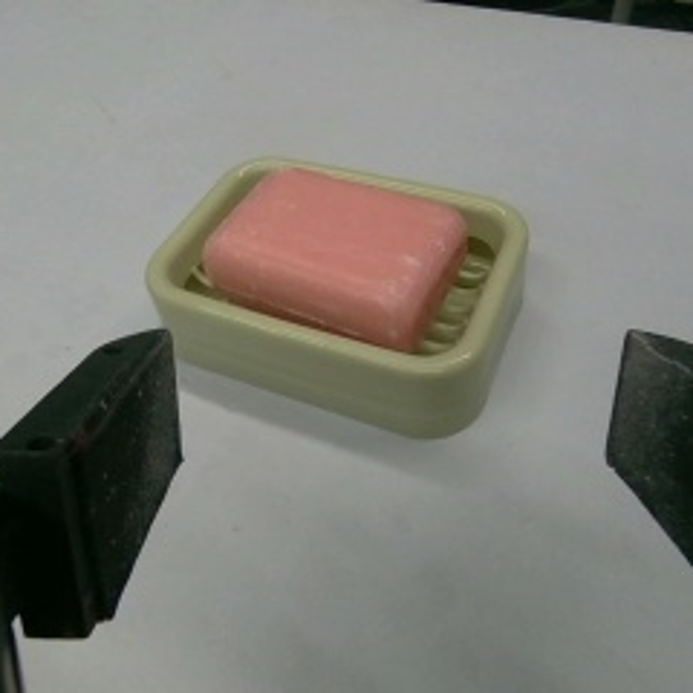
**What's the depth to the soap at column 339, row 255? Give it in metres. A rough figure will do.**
0.20 m.

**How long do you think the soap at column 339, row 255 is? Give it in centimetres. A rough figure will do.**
8 cm.

